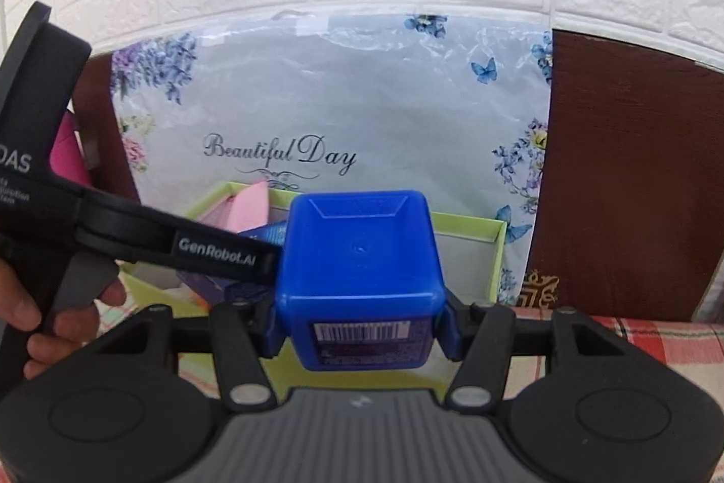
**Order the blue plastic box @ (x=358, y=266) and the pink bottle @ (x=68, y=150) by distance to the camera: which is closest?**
The blue plastic box.

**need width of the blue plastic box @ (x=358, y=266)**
1.9 inches.

